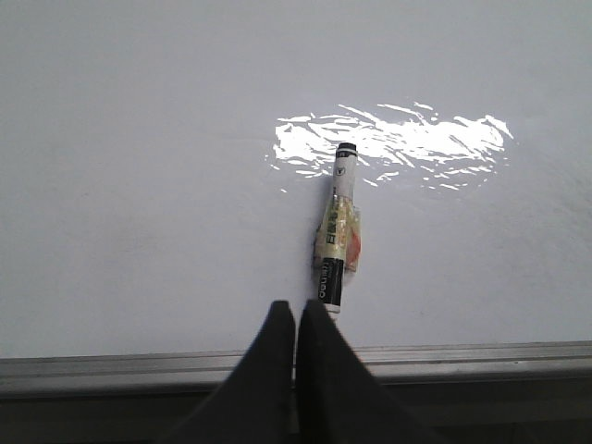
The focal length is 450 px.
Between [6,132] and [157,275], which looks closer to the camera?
[157,275]

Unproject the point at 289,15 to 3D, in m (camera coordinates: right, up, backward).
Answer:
(-0.005, 0.155, -0.377)

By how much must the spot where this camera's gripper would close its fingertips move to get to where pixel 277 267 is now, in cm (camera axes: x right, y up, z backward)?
(-1.2, -0.9, -18.3)

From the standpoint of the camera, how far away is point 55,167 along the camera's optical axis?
1.011ft

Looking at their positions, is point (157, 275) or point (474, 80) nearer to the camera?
point (157, 275)

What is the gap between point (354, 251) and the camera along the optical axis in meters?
0.29

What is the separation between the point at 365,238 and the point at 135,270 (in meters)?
0.15

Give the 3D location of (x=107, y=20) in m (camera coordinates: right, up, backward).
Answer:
(-0.146, 0.141, -0.356)

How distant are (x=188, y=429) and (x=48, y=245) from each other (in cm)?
26.6

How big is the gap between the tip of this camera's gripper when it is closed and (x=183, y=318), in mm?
183

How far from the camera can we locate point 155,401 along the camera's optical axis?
0.880 feet

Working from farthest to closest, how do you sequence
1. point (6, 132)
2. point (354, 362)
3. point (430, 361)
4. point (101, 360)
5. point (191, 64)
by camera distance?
point (191, 64)
point (6, 132)
point (430, 361)
point (101, 360)
point (354, 362)

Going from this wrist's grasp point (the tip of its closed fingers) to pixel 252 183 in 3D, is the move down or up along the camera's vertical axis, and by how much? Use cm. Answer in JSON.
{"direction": "up", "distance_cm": 4.7}

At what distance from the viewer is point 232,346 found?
0.28 m

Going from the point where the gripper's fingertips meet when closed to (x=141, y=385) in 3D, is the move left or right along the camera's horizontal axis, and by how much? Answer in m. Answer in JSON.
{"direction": "left", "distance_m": 0.087}

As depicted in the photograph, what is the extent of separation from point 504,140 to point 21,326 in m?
0.35

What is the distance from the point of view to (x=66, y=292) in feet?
0.92

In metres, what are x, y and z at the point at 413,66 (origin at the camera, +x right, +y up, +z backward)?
(0.094, 0.111, -0.371)

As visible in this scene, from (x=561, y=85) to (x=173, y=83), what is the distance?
31.1cm

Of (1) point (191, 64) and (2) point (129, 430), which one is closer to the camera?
(2) point (129, 430)

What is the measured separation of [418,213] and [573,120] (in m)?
0.16

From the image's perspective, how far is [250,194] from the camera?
1.034 feet

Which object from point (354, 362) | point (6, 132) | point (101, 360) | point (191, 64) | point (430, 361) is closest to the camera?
point (354, 362)

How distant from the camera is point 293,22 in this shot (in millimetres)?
374

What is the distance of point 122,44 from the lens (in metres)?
0.35

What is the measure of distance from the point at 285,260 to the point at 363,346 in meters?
0.07

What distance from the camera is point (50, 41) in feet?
1.13
